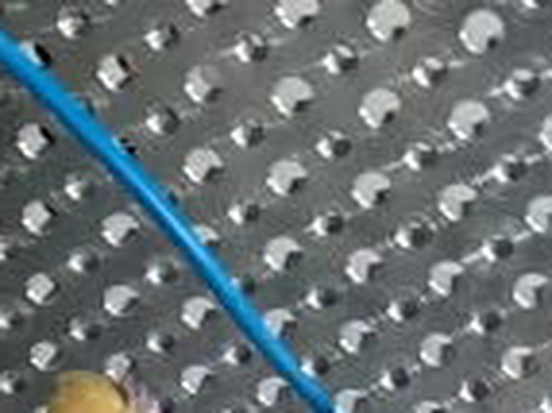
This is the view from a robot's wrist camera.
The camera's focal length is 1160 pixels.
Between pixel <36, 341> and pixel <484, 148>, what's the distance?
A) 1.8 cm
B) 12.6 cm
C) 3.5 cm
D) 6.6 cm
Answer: B
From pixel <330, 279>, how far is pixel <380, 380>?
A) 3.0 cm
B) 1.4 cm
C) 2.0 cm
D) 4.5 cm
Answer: A
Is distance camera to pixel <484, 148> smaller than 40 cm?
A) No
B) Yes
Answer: B
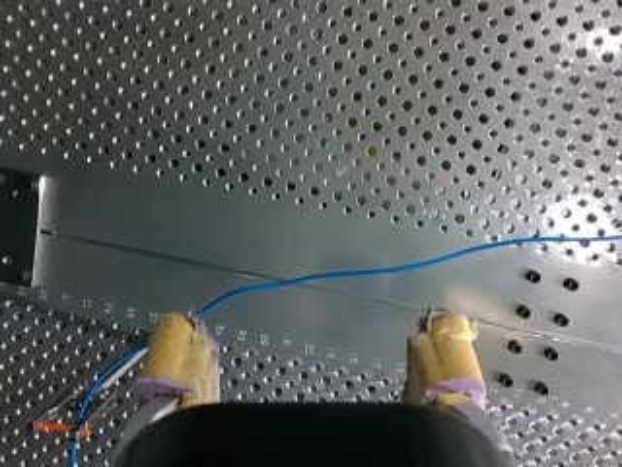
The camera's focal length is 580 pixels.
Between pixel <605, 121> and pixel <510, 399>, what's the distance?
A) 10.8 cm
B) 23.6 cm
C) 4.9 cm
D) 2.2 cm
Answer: B
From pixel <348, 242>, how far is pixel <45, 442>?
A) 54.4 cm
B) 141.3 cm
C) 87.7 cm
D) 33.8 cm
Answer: D
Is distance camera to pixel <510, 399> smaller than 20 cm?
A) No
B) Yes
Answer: A
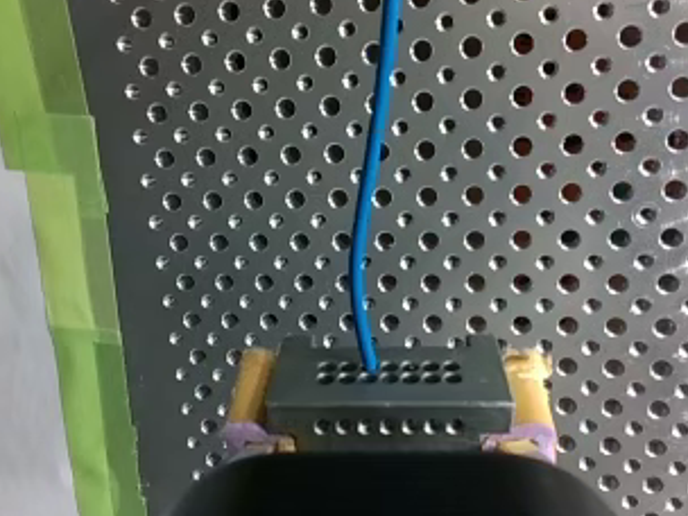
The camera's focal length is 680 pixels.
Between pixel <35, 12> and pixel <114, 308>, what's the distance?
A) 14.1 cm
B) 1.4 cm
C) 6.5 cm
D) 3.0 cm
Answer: A
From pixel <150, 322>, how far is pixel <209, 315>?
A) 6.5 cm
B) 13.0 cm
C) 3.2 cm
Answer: C
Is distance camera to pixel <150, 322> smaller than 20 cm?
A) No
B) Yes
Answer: A
